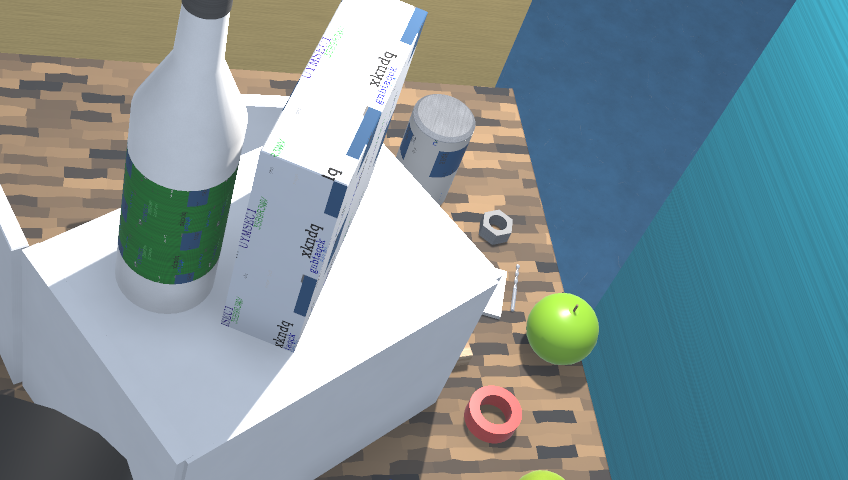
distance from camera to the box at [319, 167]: 0.778 m
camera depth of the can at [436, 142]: 1.230 m
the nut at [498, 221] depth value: 1.331 m
